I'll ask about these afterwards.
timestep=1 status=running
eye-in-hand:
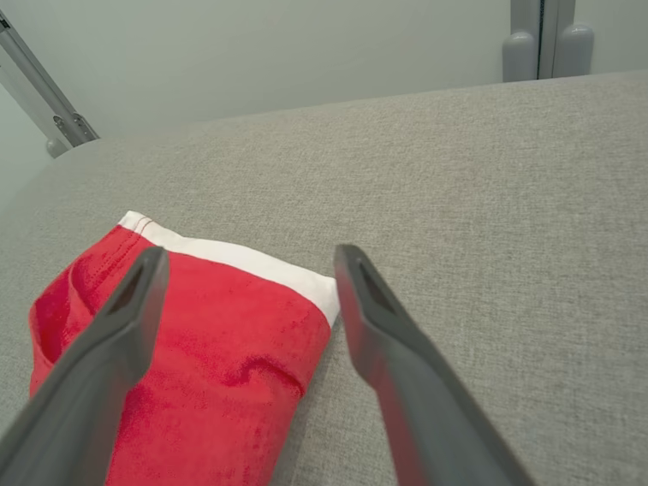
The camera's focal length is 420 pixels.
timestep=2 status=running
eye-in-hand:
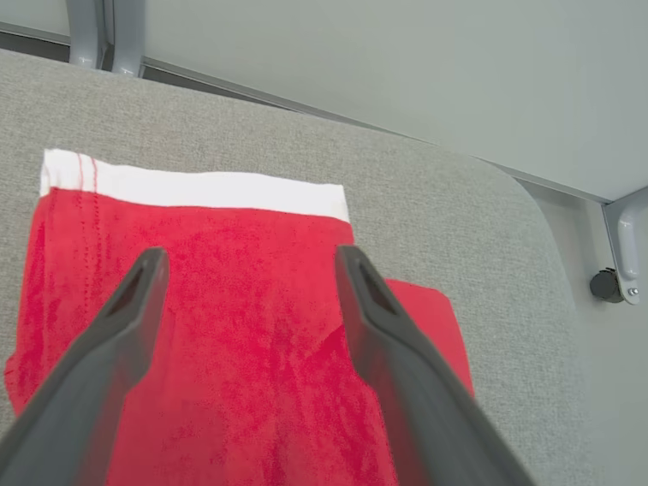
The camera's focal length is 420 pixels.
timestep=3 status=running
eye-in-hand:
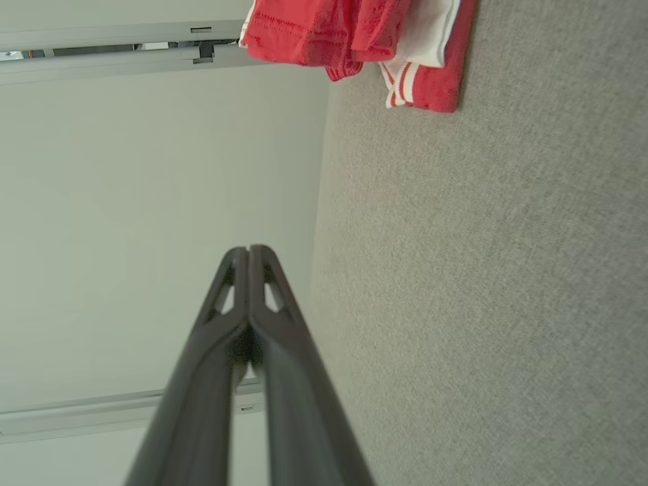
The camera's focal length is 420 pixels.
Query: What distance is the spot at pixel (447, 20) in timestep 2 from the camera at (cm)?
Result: 57.0 cm
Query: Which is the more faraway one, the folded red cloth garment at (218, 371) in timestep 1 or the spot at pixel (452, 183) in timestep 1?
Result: the spot at pixel (452, 183) in timestep 1
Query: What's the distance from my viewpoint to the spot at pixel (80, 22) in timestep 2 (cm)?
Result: 51.6 cm
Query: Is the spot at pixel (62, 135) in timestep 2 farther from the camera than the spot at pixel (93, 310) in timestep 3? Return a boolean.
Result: false
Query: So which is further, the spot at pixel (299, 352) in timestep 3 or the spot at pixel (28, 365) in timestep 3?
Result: the spot at pixel (28, 365) in timestep 3
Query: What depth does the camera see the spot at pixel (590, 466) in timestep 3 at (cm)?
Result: 18.0 cm
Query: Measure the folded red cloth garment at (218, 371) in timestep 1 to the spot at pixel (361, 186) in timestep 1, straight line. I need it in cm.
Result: 16.6 cm
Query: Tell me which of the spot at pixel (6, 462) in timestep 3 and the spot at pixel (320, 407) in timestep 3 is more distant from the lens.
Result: the spot at pixel (6, 462) in timestep 3
